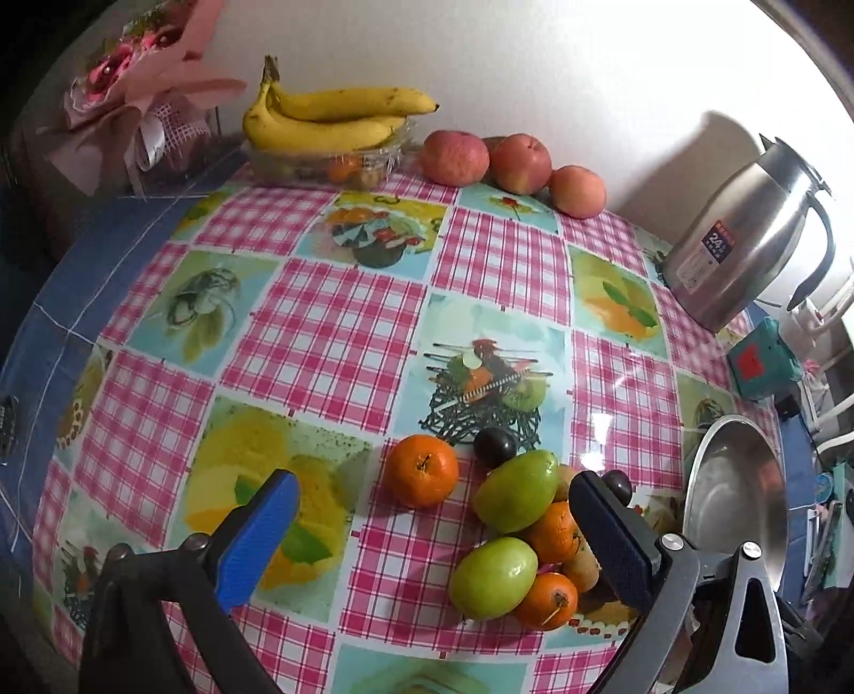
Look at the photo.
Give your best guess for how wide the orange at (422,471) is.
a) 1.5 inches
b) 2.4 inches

a) 1.5 inches

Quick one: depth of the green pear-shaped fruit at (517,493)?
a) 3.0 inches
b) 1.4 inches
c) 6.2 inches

c) 6.2 inches

